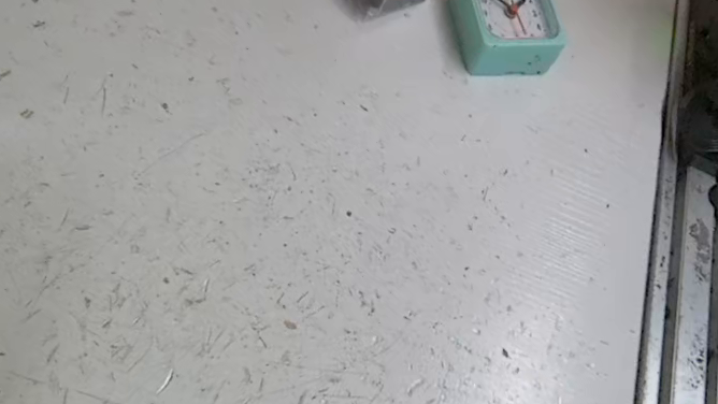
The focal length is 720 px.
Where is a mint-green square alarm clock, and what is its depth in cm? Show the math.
Location: (504, 16)
Opposite edges: (451, 19), (559, 19)
Span in pixels = 559 − 451 = 108 px
Actual span ≈ 6.9 cm
Distance from the camera = focal length × actual span ÷ span in pixels = 720 × 6.9 ÷ 108 = 46.0 cm
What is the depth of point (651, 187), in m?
0.460
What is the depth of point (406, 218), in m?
0.397
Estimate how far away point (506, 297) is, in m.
0.395
